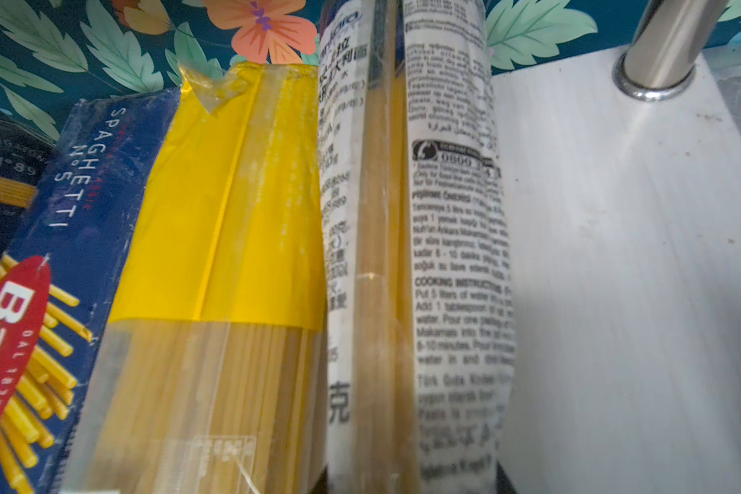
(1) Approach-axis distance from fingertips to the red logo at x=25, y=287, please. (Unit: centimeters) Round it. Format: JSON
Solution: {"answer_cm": 5}
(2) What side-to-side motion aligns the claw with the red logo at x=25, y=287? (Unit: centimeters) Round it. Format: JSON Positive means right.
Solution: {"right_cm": -15}
